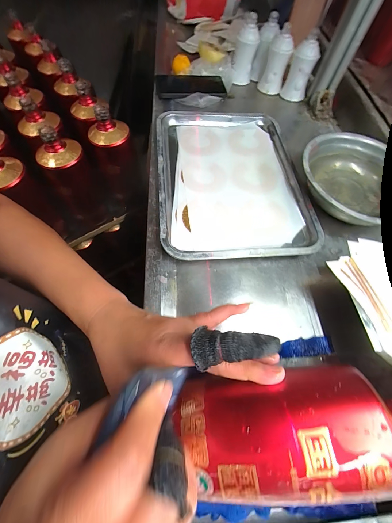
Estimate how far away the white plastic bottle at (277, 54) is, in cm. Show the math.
Edge pixels: (289, 23), (266, 94)
Physical size ≈ 17.9 cm
Size in the image = √((289 - 266)² + (94 - 23)²) = 75 px
Focal length ≈ 220 px
Distance from the camera = focal length · physical size / size in the image = 220 · 17.9 / 75 = 52.5 cm
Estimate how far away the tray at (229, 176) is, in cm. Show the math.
Edge pixels: (159, 232), (324, 232)
Physical size ≈ 30.1 cm
Size in the image = 324 - 159 = 165 px
Distance from the camera = focal length · physical size / size in the image = 220 · 30.1 / 165 = 40.1 cm
